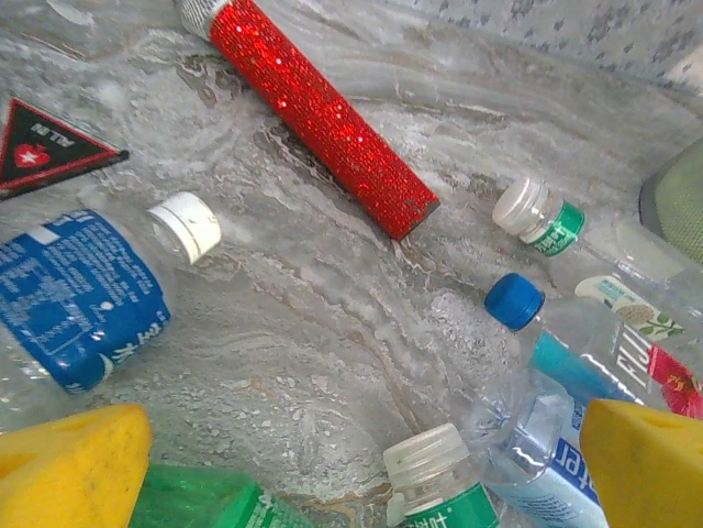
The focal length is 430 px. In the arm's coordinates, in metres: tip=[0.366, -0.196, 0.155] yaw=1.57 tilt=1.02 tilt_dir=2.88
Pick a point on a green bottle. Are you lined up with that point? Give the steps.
Green bottle: at (209, 506)
Where the gripper would land if lowered straight down: (254, 470)
Gap right in the picture ≈ -0.022 m
Gap up in the picture ≈ -0.016 m
Picture right, in the arm's axes = (cos(yaw), sin(yaw)) = (cos(1.57), sin(1.57)) = (0.001, 1.000)
Picture up, in the arm's axes = (-sin(yaw), cos(yaw)) = (-1.000, 0.001)
Move = gap right × picture right + gap up × picture up = -0.022 × (0.001, 1.000) + (-0.016) × (-1.000, 0.001) = (0.016, -0.022) m
Target = tip + move = (0.366, -0.196) + (0.016, -0.022) = (0.382, -0.218) m
Length of the move = √(0.016² + (-0.022)²) = 0.027 m
Lined up (within 0.02 m)? 0.027 ≥ 0.02, so no
